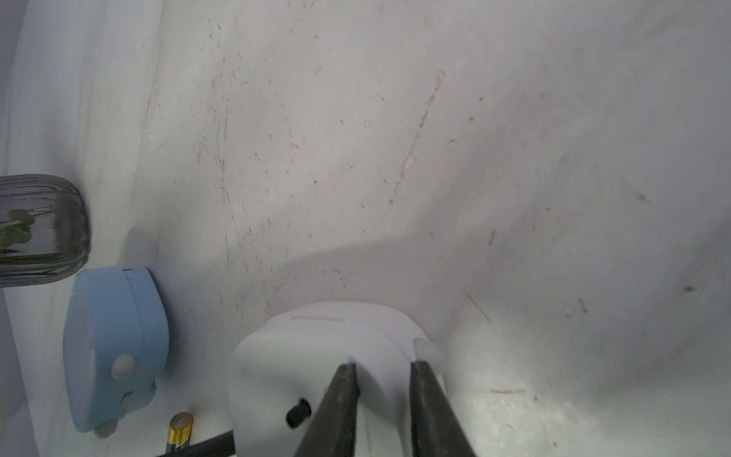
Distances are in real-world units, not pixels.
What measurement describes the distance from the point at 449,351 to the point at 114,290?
0.232 m

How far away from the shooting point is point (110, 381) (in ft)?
0.664

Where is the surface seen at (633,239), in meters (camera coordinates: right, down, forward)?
(0.083, 0.003, 0.087)

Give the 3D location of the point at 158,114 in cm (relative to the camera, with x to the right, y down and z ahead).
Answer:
(-15.4, -8.0, 22.4)

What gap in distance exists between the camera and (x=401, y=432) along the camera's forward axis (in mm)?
96

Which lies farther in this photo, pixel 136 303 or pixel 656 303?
pixel 136 303

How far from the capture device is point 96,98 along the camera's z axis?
27.9 centimetres

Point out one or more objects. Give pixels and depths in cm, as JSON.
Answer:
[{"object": "blue alarm", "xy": [114, 348], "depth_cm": 20.1}]

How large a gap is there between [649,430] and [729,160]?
78mm

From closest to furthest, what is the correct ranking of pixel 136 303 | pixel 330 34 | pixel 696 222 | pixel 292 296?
pixel 696 222 < pixel 330 34 < pixel 292 296 < pixel 136 303

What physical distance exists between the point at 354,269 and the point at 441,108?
0.255 feet

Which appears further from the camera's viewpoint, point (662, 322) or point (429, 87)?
point (429, 87)

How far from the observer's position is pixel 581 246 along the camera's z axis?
94 mm

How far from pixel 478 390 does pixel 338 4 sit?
0.551 feet

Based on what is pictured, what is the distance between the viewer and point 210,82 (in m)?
0.189

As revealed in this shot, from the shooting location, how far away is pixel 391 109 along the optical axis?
0.408 ft

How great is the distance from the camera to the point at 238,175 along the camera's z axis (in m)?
0.182

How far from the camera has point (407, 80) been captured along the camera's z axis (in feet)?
0.392
